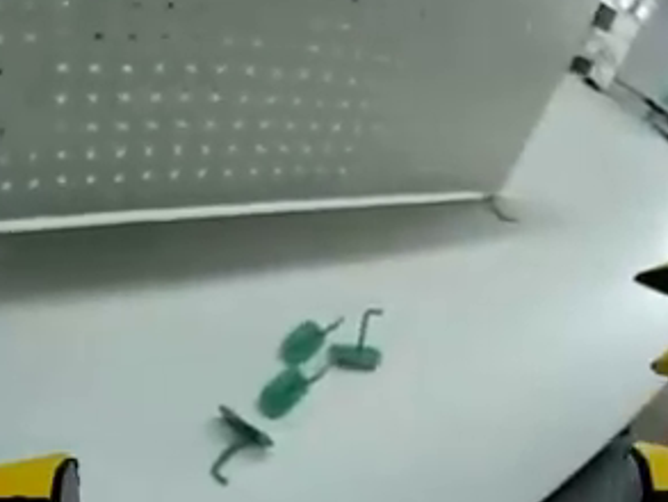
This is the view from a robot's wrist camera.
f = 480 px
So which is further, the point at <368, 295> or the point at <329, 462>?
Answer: the point at <368, 295>
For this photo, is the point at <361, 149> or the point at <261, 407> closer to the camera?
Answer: the point at <261, 407>
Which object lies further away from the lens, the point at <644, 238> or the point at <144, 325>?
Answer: the point at <644, 238>
